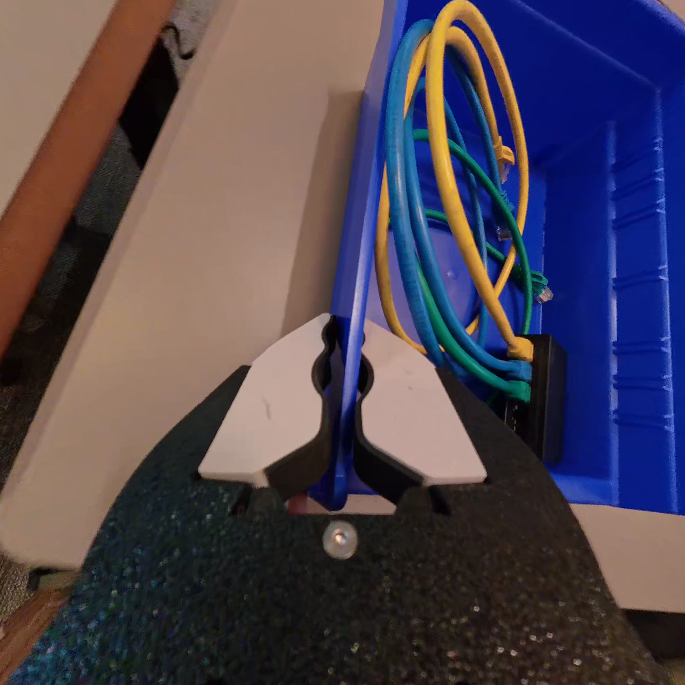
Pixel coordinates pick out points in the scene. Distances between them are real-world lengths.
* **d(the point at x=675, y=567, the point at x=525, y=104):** 0.42 m
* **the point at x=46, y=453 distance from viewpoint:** 0.14 m
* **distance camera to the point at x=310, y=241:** 0.20 m
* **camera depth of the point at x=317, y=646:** 0.04 m
